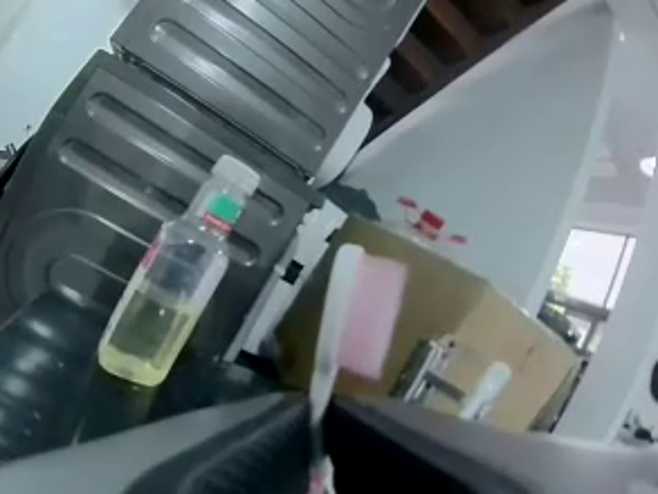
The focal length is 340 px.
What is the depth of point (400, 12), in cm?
71.0
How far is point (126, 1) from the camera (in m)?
2.900
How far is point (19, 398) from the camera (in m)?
0.157
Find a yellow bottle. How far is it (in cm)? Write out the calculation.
Position in the image: (176, 302)
Edge pixels: (147, 252), (214, 288)
Size in the image = sqrt((214 - 147)^2 + (288 - 252)^2) = 76 px
Actual size ≈ 6.4 cm
Distance from the camera = focal length * actual size / size in the image = 340 * 6.4 / 76 = 28.6 cm
